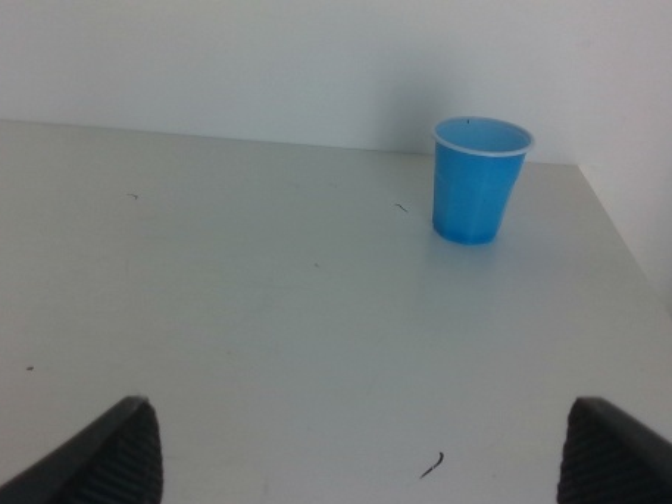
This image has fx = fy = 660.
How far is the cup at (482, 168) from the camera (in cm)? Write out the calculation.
Real size ≈ 9.3 cm
Opposite edges: (481, 245), (484, 118)
Apparent size = sqrt((484 - 481)^2 + (245 - 118)^2) = 127 px
Depth = focal length * real size / apparent size = 660 * 9.3 / 127 = 48.3 cm
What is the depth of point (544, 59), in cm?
57.8
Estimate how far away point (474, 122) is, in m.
0.49
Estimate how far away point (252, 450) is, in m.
0.31
